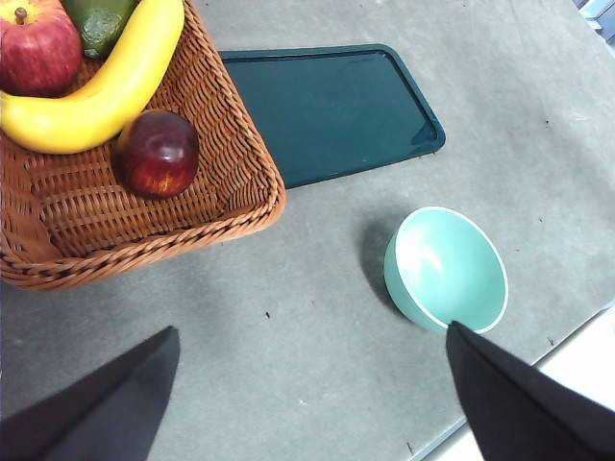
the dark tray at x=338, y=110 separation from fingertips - 16 inches
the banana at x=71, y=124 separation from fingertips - 11 inches
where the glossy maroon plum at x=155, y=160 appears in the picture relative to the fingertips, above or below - above
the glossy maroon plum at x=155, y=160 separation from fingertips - 9 inches
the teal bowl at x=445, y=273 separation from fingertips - 14 inches
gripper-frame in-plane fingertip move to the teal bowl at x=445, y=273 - right 5 inches, down 5 inches
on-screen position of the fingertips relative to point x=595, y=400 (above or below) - above
